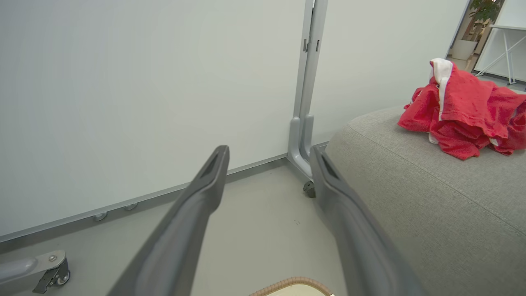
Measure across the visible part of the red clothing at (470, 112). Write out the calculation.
Physical size ~ 15.0 cm
Edges: (452, 155), (485, 81)
Size in the image = sqrt((485 - 452)**2 + (155 - 81)**2) = 81 px
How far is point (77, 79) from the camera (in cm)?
40.0
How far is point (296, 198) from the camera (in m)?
0.713
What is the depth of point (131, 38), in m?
0.413
